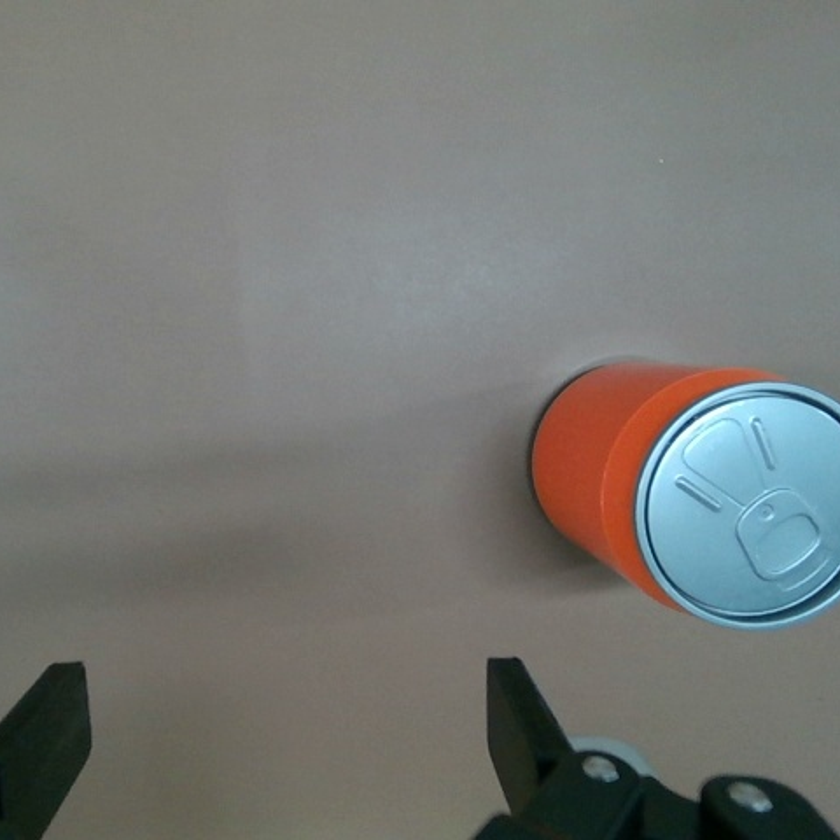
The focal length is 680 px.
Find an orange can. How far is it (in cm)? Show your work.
Location: (723, 485)
Opposite edges: (665, 604), (749, 370)
Apparent size = √((749 − 665)² + (604 − 370)²) = 249 px
Real size ≈ 16.4 cm
Depth = focal length × real size / apparent size = 680 × 16.4 / 249 = 44.8 cm
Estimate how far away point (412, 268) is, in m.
0.618
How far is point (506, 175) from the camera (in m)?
0.608
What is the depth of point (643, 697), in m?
0.670
